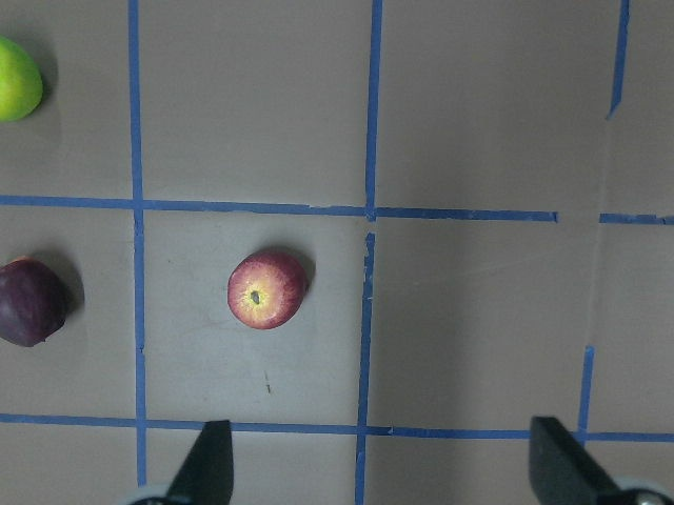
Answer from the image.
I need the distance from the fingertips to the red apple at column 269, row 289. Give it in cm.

About 30.2 centimetres.

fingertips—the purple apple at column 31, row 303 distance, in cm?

About 42.7 centimetres.

